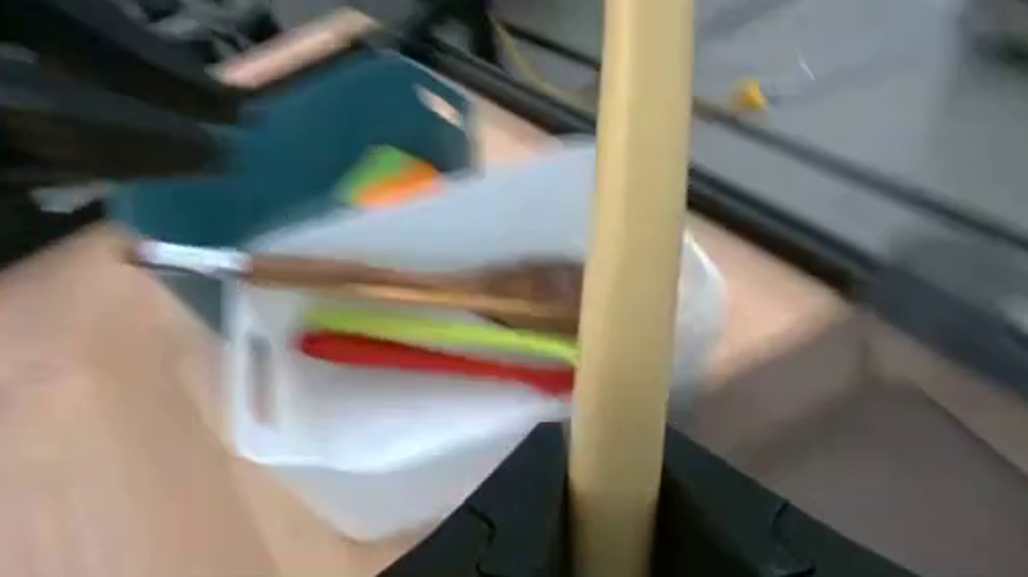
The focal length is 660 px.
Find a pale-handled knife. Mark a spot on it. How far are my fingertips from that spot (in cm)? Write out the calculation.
Where the fingertips would meet: pixel (596, 446), depth ≈ 10.9 cm
Pale-handled knife: pixel (631, 272), depth ≈ 7.9 cm
Ahead = object depth - fingertip depth = 7.9 - 10.9 = -3.0 cm
Right of the fingertips ≈ 0.1 cm
Down from the fingertips ≈ -2.6 cm
Straight-line distance = √(ahead² + right² + down²) = √((-3.0)² + 0.1² + (-2.6)²) = 4.0 cm
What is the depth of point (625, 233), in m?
0.079
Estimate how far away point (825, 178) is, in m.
1.783
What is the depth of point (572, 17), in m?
2.660
